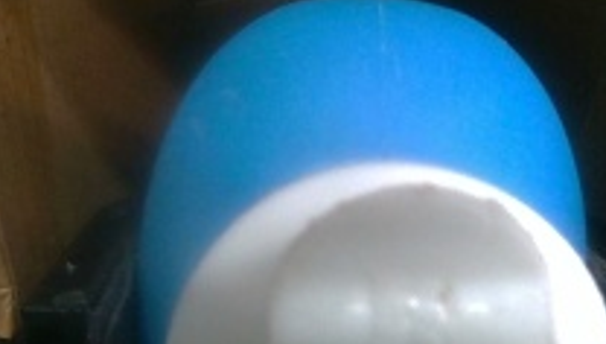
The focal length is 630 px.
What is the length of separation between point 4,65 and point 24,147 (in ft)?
0.040

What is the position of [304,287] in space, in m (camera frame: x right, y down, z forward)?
(0.000, 0.012, 0.063)

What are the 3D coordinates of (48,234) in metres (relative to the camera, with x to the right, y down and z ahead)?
(-0.033, 0.008, 0.079)

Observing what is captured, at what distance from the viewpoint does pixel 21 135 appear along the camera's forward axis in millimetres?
92

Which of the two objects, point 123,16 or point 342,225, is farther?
point 123,16

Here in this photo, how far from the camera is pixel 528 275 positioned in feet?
0.207

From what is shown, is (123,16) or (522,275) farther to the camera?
(123,16)

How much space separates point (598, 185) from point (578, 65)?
0.063 ft

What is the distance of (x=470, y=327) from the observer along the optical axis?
0.062 m

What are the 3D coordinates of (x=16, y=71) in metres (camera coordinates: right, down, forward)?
(-0.042, -0.015, 0.092)

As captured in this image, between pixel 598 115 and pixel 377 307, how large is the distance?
0.168 feet

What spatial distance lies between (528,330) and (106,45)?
0.331ft

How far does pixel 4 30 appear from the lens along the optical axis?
90mm

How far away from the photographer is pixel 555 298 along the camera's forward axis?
0.063m

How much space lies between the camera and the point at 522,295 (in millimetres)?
62

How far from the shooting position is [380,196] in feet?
0.218

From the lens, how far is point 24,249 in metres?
0.072

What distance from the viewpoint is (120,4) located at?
0.129 meters

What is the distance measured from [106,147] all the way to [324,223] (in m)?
0.054
